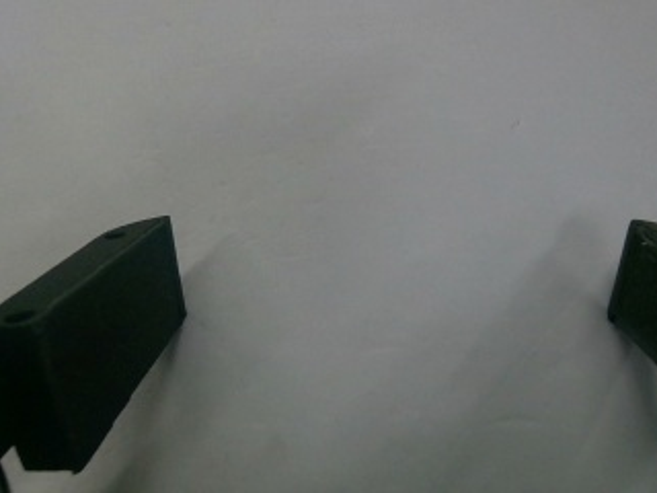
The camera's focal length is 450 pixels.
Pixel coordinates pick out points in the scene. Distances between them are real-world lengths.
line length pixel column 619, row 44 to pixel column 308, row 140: 9.7 centimetres.
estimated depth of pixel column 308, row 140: 11.6 centimetres.
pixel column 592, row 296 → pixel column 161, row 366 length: 9.4 centimetres.
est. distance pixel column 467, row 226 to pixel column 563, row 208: 2.5 centimetres.
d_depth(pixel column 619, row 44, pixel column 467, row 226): 2.1 centimetres.
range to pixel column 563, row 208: 10.4 centimetres.
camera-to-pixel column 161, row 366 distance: 9.5 centimetres.
